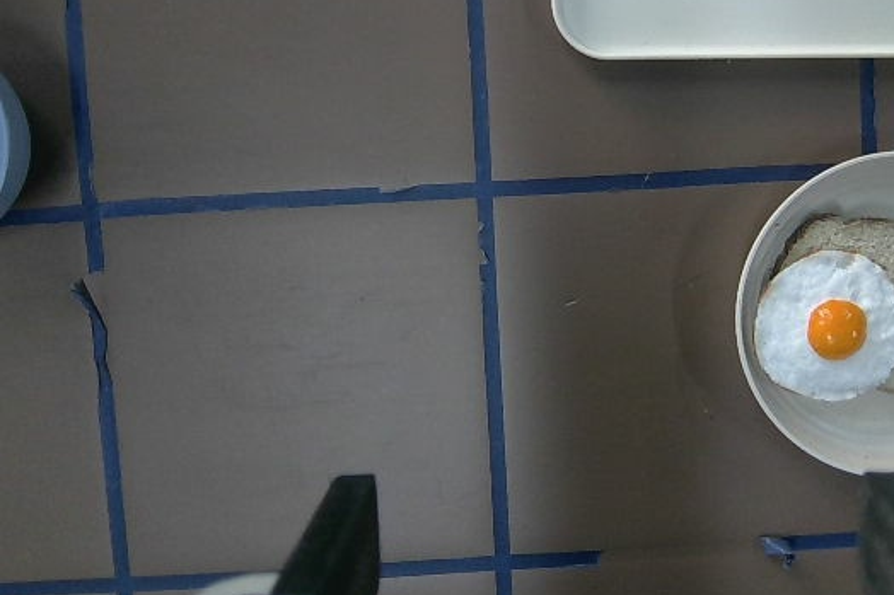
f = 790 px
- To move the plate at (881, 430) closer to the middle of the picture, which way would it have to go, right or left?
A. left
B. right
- A
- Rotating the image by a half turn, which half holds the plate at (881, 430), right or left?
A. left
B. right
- A
